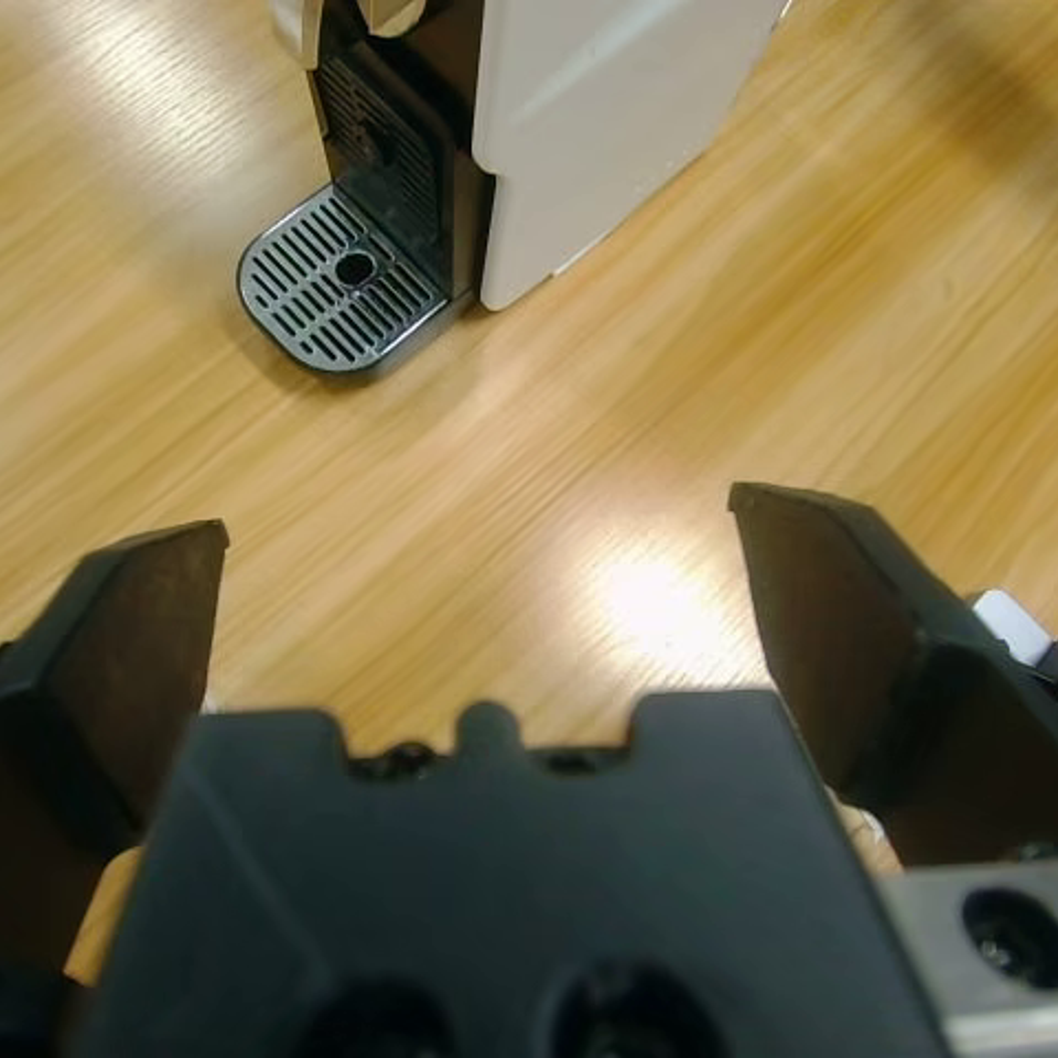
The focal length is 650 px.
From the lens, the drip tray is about 12.2 inches away.
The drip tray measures 3.4 inches across.
